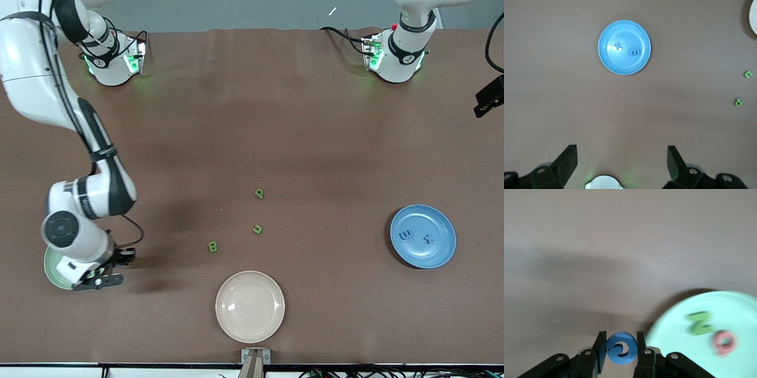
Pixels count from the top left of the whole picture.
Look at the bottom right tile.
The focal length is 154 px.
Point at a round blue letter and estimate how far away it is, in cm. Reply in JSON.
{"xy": [621, 348], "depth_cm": 14.4}
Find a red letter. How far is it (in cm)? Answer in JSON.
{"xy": [723, 342], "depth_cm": 21.8}
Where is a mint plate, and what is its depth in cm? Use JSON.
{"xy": [741, 311], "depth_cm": 21.0}
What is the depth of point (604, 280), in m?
0.205
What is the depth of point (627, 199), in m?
0.199
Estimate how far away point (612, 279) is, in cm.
20.6
